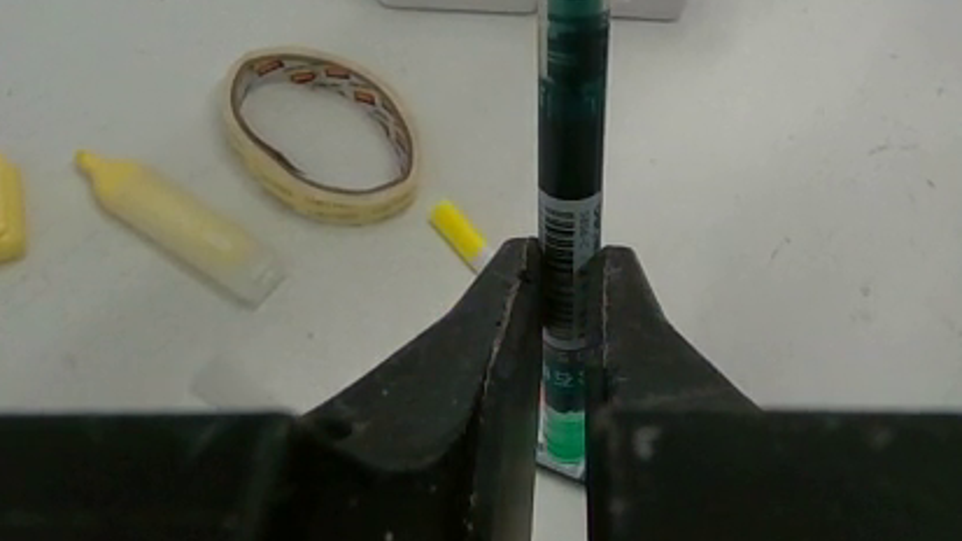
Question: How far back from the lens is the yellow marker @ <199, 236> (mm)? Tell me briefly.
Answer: In this image, the depth of the yellow marker @ <199, 236> is roughly 381 millimeters.

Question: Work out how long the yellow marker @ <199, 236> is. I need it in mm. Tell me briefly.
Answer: Judging from the image, the yellow marker @ <199, 236> is about 103 millimeters long.

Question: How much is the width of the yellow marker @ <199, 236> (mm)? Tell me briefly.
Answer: The breadth of the yellow marker @ <199, 236> is about 24 millimeters.

